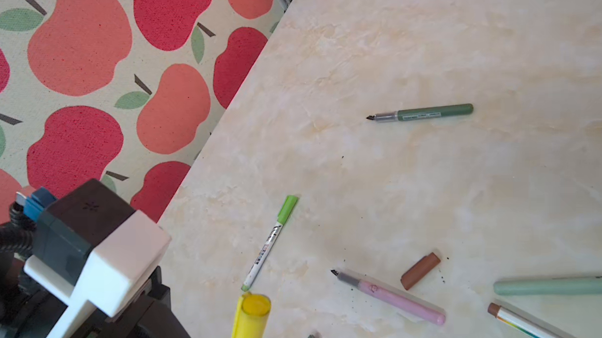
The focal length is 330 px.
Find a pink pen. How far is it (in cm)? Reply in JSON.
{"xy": [392, 298], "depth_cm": 32.4}
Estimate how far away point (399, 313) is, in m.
0.322
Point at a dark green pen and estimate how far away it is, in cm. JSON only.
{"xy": [422, 111], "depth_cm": 38.9}
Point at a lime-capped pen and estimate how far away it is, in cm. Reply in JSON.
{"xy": [270, 244], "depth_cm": 45.8}
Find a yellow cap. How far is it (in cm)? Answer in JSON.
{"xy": [250, 332], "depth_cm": 13.2}
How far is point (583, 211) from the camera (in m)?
0.267
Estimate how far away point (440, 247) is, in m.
0.324
